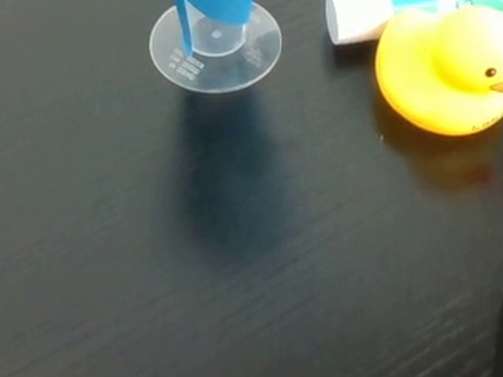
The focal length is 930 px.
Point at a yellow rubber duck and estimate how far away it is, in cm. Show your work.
Location: (449, 77)
Edge pixels: (446, 14), (453, 134)
Apparent size = sqrt((453 - 446)**2 + (134 - 14)**2) = 120 px
Real size ~ 4.2 cm
Depth = focal length * real size / apparent size = 930 * 4.2 / 120 = 32.5 cm
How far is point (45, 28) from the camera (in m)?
0.387
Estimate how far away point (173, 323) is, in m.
0.294
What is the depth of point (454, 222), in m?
0.316
